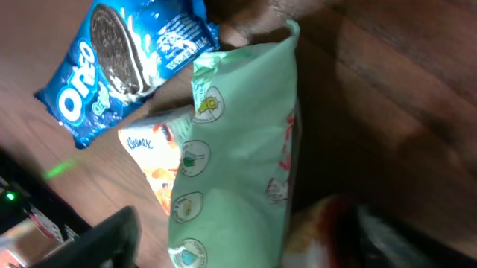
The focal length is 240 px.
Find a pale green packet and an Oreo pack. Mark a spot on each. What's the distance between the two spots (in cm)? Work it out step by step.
Pale green packet: pixel (231, 184), depth ≈ 8.3 cm
Oreo pack: pixel (143, 36), depth ≈ 11.0 cm
Difference in the image plane ≈ 7.4 cm
Depth difference = 11.0 - 8.3 = 2.7 cm
Total distance = sqrt(difference in the image plane^2 + depth difference^2) = sqrt(7.4^2 + 2.7^2) = 7.9 cm
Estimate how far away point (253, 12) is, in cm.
10.3
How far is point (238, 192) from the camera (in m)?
0.083
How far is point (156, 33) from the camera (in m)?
0.107
